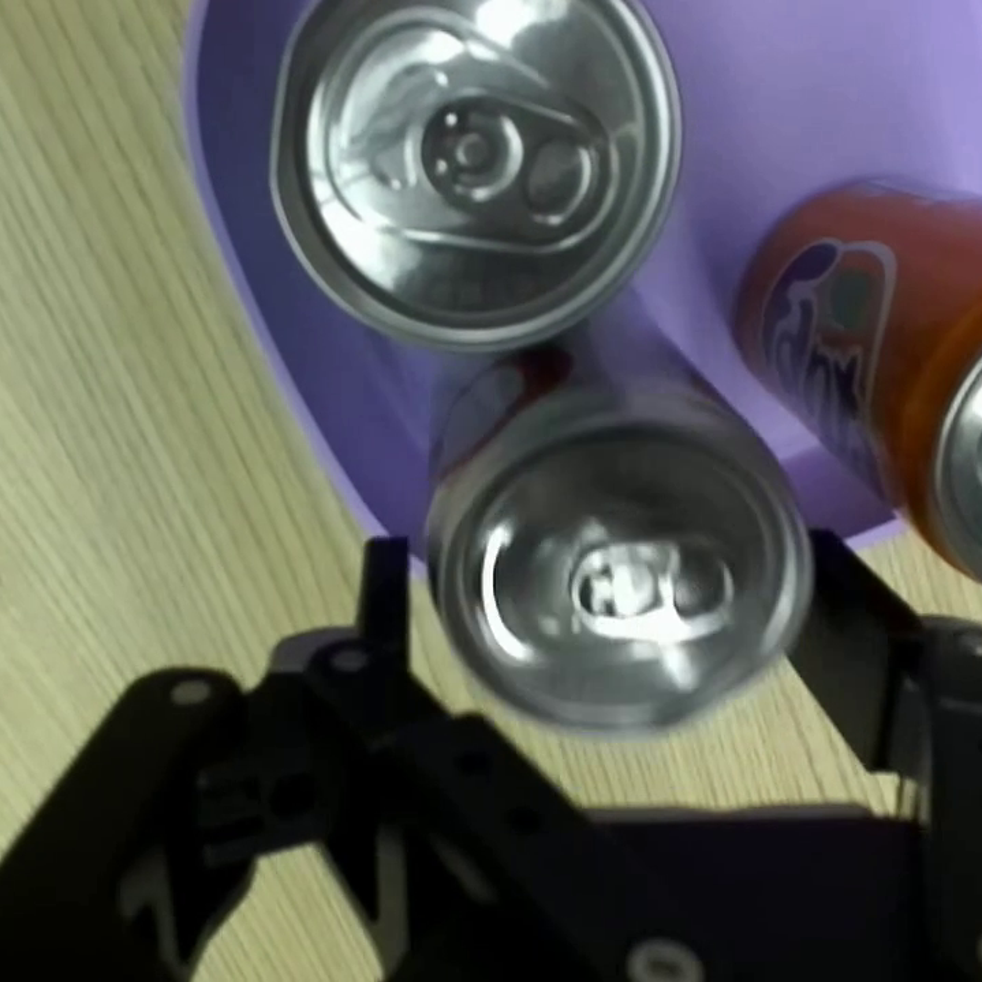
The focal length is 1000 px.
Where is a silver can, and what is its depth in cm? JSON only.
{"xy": [477, 118], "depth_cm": 13.4}
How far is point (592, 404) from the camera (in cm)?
14.2
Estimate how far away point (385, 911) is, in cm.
10.8
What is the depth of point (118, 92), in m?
0.232
